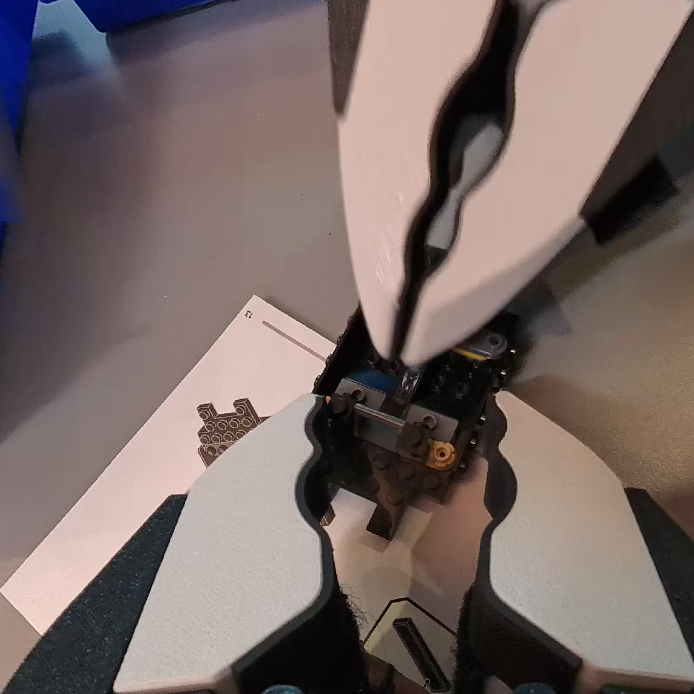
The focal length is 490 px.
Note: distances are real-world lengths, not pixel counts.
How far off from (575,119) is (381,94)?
0.138ft

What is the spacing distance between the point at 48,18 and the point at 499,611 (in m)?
0.382

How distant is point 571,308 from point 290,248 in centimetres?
10.9

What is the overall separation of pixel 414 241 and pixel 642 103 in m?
0.054

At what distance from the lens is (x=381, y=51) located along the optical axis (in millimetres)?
118

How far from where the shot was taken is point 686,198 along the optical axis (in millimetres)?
173

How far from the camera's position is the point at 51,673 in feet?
0.204

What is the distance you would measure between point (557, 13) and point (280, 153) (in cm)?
14.5

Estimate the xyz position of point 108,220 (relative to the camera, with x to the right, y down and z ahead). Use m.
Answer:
(-0.099, -0.049, 0.238)

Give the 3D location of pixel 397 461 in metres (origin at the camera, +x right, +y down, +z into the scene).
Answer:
(0.016, 0.035, 0.142)

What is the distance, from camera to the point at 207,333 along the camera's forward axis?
195mm

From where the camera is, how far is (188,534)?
0.275 feet

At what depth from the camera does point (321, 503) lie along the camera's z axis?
10.2 cm

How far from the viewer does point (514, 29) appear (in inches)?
4.93

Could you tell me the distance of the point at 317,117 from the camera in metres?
0.238

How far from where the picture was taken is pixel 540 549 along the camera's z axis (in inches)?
2.81

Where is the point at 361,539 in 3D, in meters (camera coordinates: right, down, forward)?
(0.005, 0.059, 0.140)
